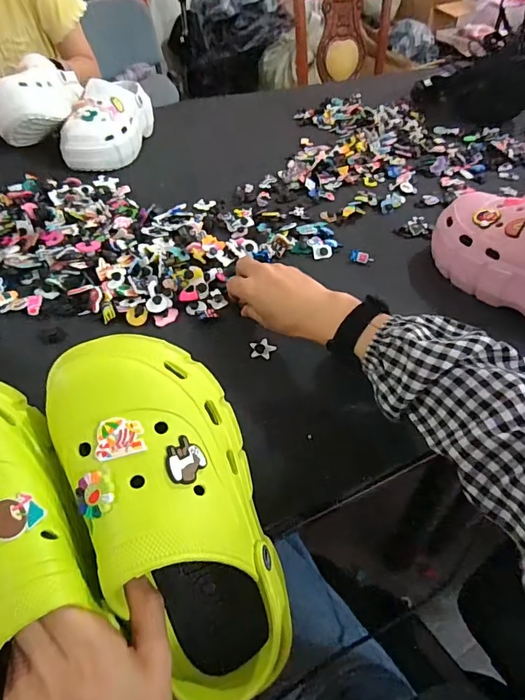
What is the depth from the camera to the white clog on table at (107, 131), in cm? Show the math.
Edges: (60, 128), (153, 128)
True size across the view ≈ 17.3 cm
Size in the image = 153 - 60 = 93 px
Focal length ≈ 430 px
Depth = focal length × true size / size in the image = 430 × 17.3 / 93 = 80.0 cm
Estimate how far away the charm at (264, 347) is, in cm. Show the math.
Edges: (250, 348), (277, 348)
True size across the view ≈ 3.0 cm
Size in the image = 277 - 250 = 27 px
Depth = focal length × true size / size in the image = 430 × 3.0 / 27 = 47.8 cm
